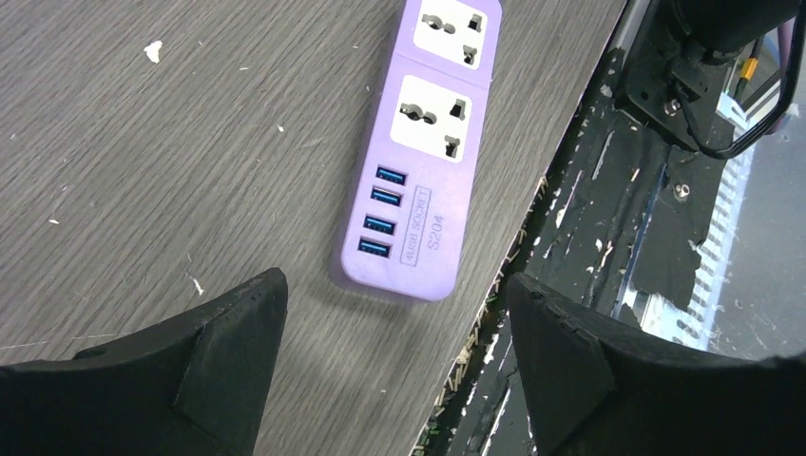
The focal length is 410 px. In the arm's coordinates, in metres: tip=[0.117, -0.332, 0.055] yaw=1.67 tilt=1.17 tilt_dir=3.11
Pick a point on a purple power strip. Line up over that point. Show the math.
Purple power strip: at (423, 161)
Spot straight below the gripper: (388, 283)
Error right in the picture ~ 0.014 m
Error up in the picture ~ 0.053 m
Picture right, in the arm's axes = (cos(yaw), sin(yaw)) = (cos(1.67), sin(1.67)) = (-0.099, 0.995)
Picture up, in the arm's axes = (-sin(yaw), cos(yaw)) = (-0.995, -0.099)
Move = error right * picture right + error up * picture up = 0.014 * (-0.099, 0.995) + 0.053 * (-0.995, -0.099) = (-0.054, 0.009) m
Target = tip + move = (0.117, -0.332) + (-0.054, 0.009) = (0.063, -0.323) m
Distance to move = sqrt((-0.054)**2 + 0.009**2) = 0.055 m
Already lined up (within 0.02 m)? 0.055 >= 0.02, so no
